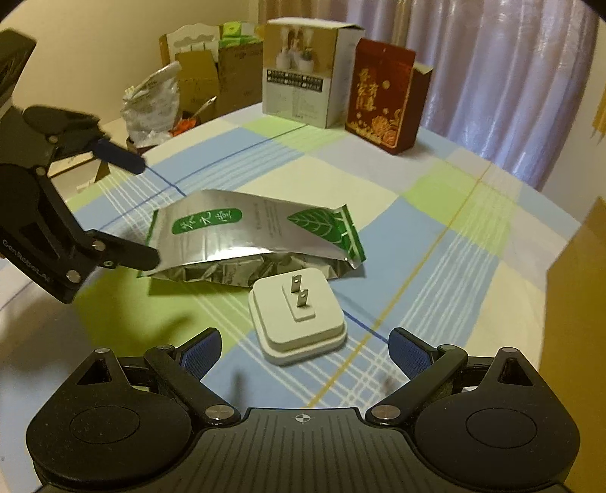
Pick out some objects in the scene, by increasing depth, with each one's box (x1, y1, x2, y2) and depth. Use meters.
white power adapter: [249, 268, 347, 365], 0.184 m
silver foil packet: [141, 190, 365, 287], 0.212 m
brown cardboard box: [345, 39, 432, 154], 0.335 m
brown cardboard box: [262, 17, 365, 128], 0.365 m
brown cardboard box: [48, 153, 110, 201], 0.641 m
clear plastic bag: [121, 61, 181, 148], 0.873 m
brown cardboard box: [159, 35, 263, 122], 0.954 m

